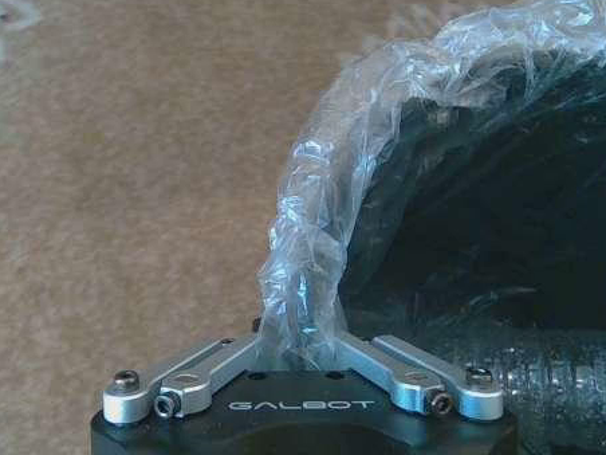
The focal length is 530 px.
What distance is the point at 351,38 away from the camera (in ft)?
1.97

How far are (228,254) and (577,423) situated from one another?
305 millimetres

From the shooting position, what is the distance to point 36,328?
1.306 ft

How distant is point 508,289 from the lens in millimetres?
266

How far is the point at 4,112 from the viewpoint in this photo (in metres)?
0.46

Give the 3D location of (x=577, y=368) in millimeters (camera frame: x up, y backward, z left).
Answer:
(-55, -220, -108)

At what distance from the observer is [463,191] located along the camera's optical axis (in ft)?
0.78

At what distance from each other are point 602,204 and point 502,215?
0.04 meters

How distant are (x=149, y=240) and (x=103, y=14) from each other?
25.9 centimetres

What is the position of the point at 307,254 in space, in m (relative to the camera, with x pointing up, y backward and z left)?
(-0.008, -0.156, -0.001)

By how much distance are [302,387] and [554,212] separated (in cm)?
16.4

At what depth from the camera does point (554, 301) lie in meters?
0.27

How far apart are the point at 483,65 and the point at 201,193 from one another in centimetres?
33.4

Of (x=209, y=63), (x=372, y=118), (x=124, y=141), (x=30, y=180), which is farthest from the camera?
(x=209, y=63)

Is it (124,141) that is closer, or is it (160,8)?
(124,141)

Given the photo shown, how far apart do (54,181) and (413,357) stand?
1.284 feet

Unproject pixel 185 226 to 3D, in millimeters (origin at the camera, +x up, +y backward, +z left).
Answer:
(1, -463, 104)

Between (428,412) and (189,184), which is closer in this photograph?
(428,412)

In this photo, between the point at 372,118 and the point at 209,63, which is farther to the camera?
the point at 209,63

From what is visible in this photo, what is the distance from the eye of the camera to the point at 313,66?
0.57 meters

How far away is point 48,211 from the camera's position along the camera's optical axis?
434mm

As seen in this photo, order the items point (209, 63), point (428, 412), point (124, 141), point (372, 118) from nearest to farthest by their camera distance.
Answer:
point (428, 412), point (372, 118), point (124, 141), point (209, 63)

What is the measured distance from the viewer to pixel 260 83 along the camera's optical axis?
1.784ft
